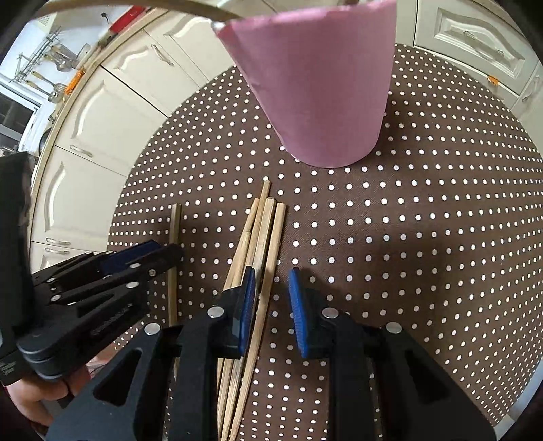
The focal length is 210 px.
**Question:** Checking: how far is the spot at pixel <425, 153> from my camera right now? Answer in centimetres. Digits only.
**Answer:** 11

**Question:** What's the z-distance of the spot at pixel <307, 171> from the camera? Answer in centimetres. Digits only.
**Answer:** 14

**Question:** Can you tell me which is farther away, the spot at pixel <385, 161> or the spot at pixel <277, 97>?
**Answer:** spot at pixel <385, 161>

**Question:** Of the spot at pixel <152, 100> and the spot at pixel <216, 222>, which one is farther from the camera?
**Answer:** spot at pixel <152, 100>

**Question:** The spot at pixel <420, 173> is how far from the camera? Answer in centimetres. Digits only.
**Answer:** 11

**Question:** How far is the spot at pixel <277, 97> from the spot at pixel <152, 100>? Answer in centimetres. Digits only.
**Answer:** 117

